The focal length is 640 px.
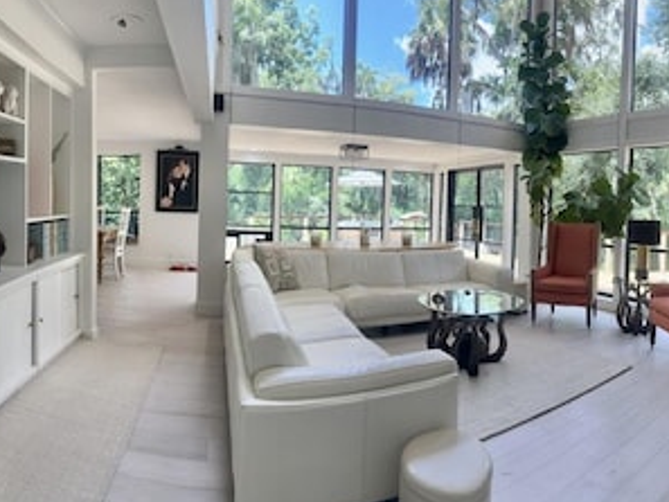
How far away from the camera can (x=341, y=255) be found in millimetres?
6137

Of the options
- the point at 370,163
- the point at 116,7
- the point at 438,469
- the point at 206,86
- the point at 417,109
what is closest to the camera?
the point at 438,469

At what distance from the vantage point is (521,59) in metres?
7.80

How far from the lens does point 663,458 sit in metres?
2.93

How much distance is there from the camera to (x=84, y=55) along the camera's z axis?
5.19 meters

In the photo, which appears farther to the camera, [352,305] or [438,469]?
[352,305]

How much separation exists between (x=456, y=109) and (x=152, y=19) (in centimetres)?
419

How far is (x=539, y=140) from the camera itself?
747 cm

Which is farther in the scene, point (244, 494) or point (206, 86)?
point (206, 86)

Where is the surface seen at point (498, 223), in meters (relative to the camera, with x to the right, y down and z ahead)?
(2.36, -0.38, 8.88)

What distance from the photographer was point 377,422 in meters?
2.27

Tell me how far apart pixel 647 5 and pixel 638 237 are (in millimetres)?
2709

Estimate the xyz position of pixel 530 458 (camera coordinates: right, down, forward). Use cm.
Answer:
(94, 99, 298)

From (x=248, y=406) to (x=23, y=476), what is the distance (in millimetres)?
1308

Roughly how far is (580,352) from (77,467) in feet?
12.3

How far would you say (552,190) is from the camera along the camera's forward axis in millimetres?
7584

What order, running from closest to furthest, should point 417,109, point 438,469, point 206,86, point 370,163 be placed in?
1. point 438,469
2. point 206,86
3. point 417,109
4. point 370,163

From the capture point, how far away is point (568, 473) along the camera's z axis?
9.15 ft

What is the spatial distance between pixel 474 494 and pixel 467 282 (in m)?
4.60

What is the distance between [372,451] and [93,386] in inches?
97.5

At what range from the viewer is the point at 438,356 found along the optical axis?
8.03 feet

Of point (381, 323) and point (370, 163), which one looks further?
point (370, 163)

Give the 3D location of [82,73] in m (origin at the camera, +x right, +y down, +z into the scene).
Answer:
(-1.93, -1.38, 5.21)
